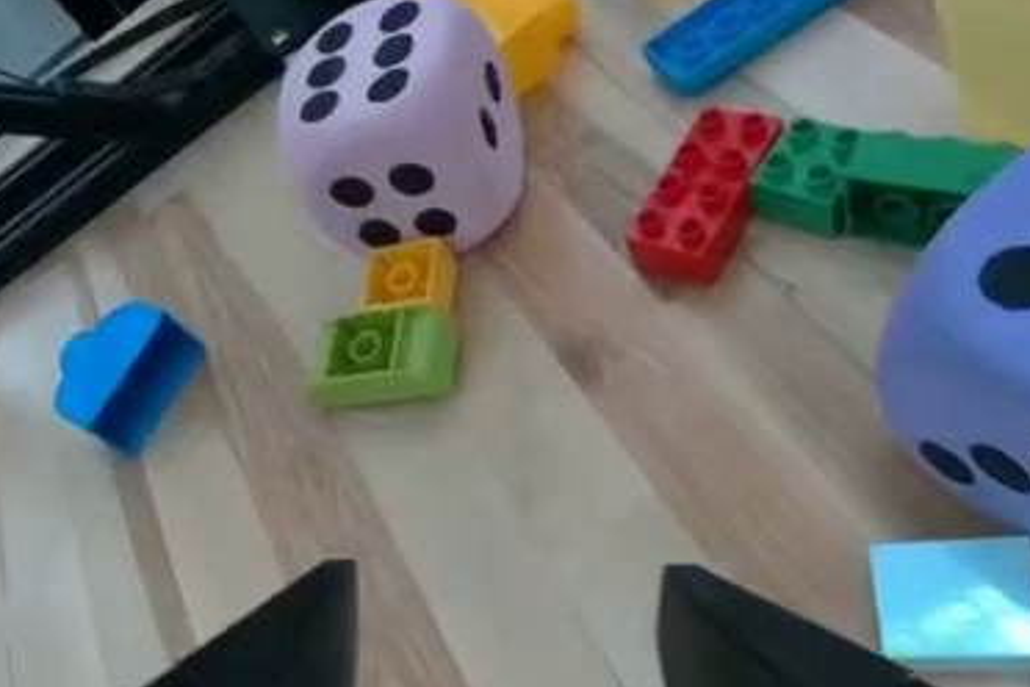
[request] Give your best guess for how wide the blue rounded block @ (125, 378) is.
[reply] 2.2 inches.
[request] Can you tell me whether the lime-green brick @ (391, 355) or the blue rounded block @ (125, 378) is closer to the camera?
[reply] The lime-green brick.
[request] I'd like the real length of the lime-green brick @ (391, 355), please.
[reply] 2.1 inches.
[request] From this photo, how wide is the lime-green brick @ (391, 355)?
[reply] 1.4 inches.
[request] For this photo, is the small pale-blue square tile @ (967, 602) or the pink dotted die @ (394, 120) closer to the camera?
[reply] The small pale-blue square tile.
